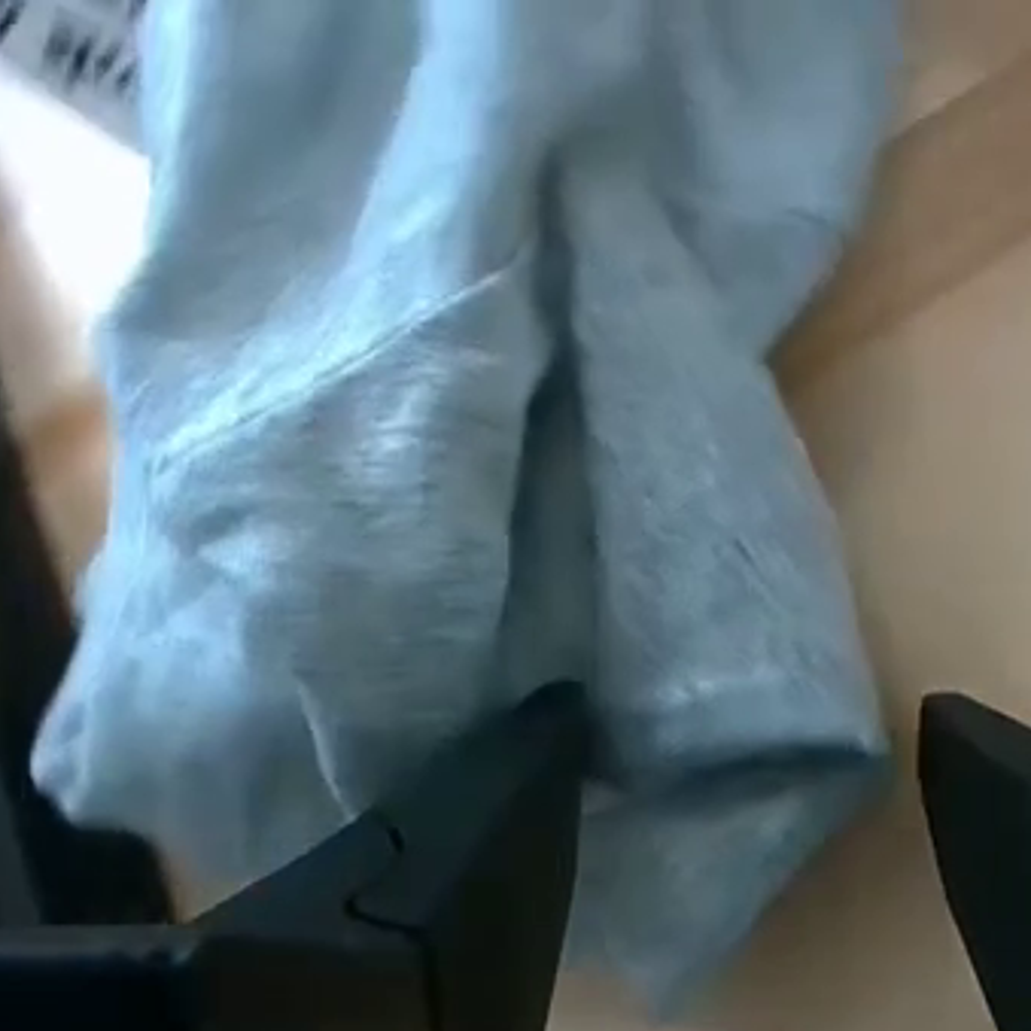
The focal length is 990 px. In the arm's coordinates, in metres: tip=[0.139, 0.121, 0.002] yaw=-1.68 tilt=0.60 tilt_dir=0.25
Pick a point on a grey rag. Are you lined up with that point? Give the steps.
Grey rag: pixel (466, 500)
Spot straight below the gripper: (753, 728)
Offset right in the picture ≈ -0.025 m
Offset up in the picture ≈ 0.021 m
Picture right, in the arm's axes = (cos(yaw), sin(yaw)) = (cos(-1.68), sin(-1.68)) = (-0.109, -0.994)
Picture up, in the arm's axes = (-sin(yaw), cos(yaw)) = (0.994, -0.109)
Move = offset right × picture right + offset up × picture up = -0.025 × (-0.109, -0.994) + 0.021 × (0.994, -0.109) = (0.024, 0.023) m
Target = tip + move = (0.139, 0.121) + (0.024, 0.023) = (0.163, 0.144) m
Length of the move = √(0.024² + 0.023²) = 0.033 m
Lined up (within 0.02 m)? 0.033 ≥ 0.02, so no
